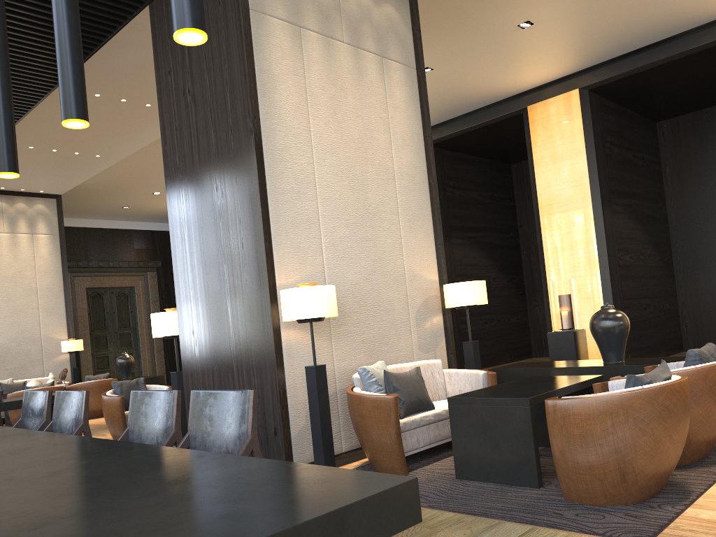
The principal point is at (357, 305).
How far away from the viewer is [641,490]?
3.06m

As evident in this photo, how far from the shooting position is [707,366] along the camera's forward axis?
3.59 metres

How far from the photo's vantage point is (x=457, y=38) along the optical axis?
296 inches

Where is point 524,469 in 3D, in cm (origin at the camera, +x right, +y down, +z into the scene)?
(96, 95, 358)

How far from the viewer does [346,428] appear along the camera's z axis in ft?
15.5

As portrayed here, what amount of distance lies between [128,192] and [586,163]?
931 cm

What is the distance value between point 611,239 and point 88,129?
25.3 feet

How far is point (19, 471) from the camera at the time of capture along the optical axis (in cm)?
184

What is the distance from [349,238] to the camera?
196 inches

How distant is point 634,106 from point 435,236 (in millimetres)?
6232

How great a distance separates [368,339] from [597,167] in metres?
5.73

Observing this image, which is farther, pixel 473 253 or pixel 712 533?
pixel 473 253

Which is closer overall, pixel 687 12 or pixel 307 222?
pixel 307 222

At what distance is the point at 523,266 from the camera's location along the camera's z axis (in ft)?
42.9

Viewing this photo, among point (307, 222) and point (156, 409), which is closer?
point (156, 409)

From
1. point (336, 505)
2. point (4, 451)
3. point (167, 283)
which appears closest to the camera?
point (336, 505)

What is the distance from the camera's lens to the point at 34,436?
2.64 m

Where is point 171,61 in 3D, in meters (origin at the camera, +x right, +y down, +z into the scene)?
(-1.52, -1.99, 5.05)

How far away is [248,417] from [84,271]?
14379 mm

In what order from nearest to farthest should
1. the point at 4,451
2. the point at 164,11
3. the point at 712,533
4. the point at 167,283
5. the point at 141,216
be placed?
the point at 4,451, the point at 712,533, the point at 164,11, the point at 141,216, the point at 167,283

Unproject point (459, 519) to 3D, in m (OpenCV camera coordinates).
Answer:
(0.52, 1.09, 3.14)

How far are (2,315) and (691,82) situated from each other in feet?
39.6

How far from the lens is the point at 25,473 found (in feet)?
5.89
